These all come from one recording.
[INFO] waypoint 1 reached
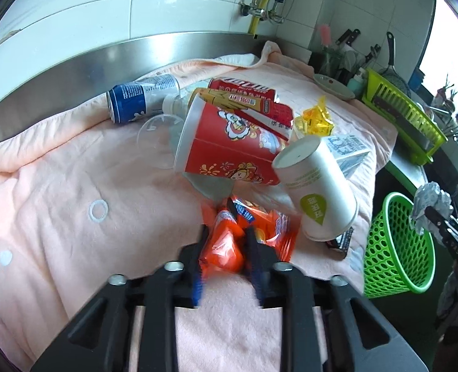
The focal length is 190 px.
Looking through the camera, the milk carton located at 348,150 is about 20.4 centimeters away.
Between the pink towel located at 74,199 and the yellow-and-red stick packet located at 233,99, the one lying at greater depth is the yellow-and-red stick packet.
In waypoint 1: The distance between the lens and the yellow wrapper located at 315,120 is 27.5 centimeters.
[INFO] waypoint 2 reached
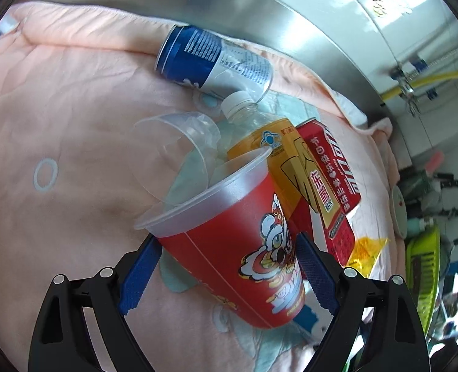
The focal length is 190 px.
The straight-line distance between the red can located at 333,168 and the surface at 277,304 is 13.3 centimeters.
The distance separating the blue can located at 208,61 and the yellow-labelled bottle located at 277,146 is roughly 9.5 centimeters.
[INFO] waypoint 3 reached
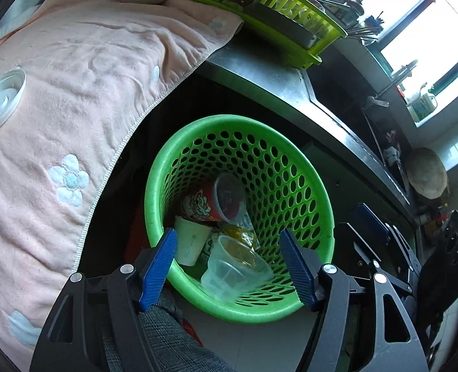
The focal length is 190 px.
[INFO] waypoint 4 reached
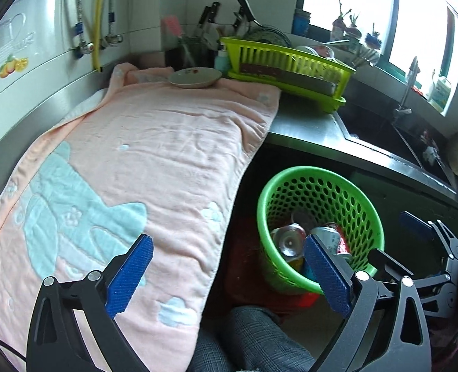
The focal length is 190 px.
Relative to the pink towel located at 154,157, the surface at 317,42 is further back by 26.9 centimeters.
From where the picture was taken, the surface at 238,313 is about 27.8 centimeters away.
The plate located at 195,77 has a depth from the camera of 57.4 centimeters.
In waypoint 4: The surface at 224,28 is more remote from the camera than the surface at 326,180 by 23.3 centimeters.
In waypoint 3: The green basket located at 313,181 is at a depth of 29.1 centimeters.
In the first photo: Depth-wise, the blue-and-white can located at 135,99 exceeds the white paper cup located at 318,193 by 7.2 centimeters.
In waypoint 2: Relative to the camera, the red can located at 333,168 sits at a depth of 16.4 centimeters.
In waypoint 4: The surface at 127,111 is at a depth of 42.0 centimeters.
